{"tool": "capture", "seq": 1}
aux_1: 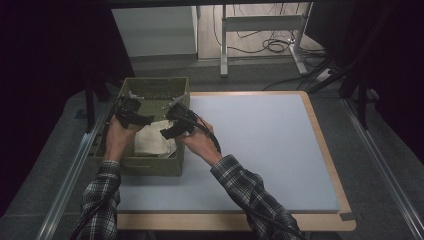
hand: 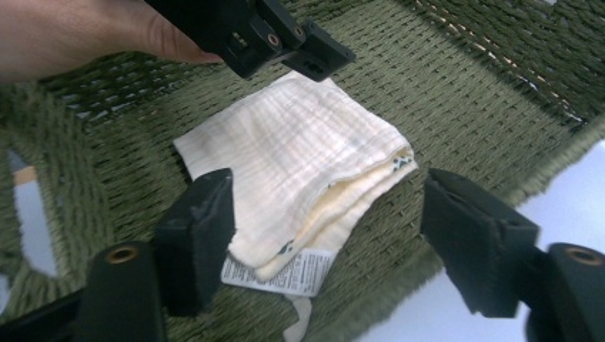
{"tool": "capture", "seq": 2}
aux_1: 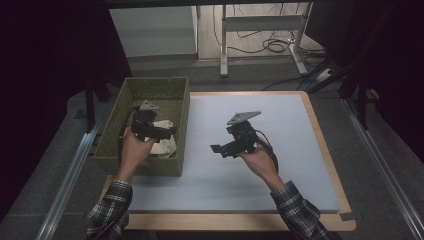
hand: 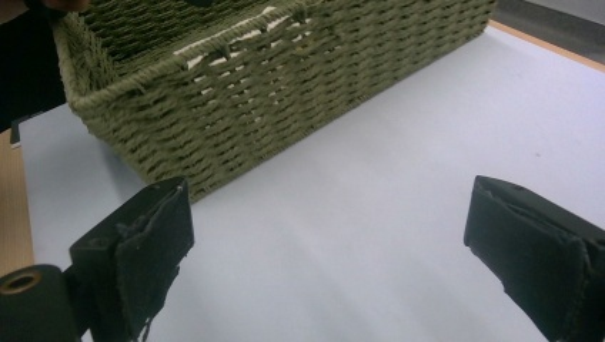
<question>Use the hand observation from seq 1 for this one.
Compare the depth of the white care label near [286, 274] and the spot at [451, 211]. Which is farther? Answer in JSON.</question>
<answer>{"value": "white care label near [286, 274]"}</answer>
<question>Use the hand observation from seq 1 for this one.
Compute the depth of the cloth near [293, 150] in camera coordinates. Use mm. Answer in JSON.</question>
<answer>{"value_mm": 234}</answer>
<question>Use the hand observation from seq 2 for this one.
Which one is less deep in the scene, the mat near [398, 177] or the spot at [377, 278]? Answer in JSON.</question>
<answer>{"value": "spot at [377, 278]"}</answer>
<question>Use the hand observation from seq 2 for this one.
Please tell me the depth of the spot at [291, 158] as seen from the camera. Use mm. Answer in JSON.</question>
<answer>{"value_mm": 272}</answer>
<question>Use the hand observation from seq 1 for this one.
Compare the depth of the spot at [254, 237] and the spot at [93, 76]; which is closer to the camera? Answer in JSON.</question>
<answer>{"value": "spot at [254, 237]"}</answer>
